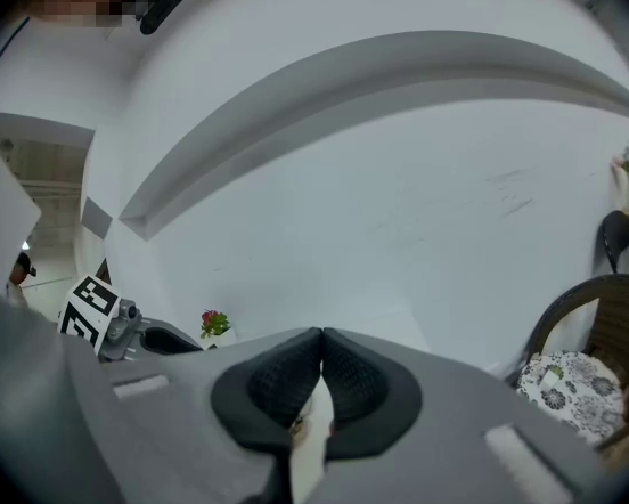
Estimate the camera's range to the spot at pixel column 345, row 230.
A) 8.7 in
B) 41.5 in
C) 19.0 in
C
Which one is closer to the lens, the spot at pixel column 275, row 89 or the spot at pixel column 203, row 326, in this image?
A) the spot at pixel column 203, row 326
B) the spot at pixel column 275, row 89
B
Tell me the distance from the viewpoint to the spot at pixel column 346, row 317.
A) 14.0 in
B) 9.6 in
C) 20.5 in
C
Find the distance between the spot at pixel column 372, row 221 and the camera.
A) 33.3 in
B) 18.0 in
B
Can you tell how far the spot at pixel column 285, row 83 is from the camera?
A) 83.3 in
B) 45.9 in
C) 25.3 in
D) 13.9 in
D
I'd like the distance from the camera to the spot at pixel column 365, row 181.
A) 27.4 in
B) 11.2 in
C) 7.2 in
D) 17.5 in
D
